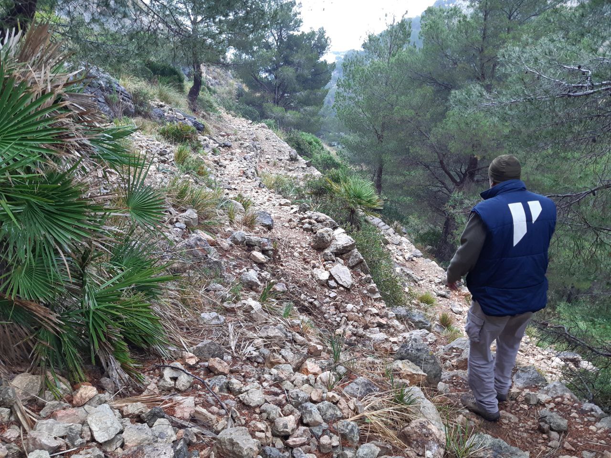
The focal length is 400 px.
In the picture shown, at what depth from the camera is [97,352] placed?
93.0 inches

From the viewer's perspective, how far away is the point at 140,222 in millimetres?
3021

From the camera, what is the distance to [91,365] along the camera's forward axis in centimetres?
243

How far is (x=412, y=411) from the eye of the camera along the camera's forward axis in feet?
9.25

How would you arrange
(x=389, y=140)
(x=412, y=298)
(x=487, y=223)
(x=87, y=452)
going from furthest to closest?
(x=389, y=140)
(x=412, y=298)
(x=487, y=223)
(x=87, y=452)

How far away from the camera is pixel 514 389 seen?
3551 mm

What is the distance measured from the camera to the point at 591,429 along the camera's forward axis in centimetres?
319

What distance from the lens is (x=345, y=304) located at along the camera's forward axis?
5176 millimetres

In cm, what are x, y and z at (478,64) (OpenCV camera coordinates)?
(573, -544, 1334)

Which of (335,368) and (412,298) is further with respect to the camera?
(412,298)

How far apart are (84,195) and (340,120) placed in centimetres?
1585

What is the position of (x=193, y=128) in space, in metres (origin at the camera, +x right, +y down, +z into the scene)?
(-2.93, -2.64, 10.55)

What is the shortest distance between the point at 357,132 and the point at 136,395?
15826 millimetres

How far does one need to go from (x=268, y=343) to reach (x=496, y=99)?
5.06 metres

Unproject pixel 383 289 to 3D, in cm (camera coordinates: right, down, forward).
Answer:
(124, 96, 643)

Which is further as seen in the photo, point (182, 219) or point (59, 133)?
point (182, 219)

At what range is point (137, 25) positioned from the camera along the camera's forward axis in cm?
679

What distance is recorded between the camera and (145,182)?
18.1ft

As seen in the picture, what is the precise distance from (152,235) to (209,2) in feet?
16.6

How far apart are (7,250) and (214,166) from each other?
7.14 meters

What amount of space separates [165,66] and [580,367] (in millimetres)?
17626

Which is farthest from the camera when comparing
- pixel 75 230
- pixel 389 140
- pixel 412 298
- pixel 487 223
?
pixel 389 140

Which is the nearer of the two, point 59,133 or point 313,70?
point 59,133
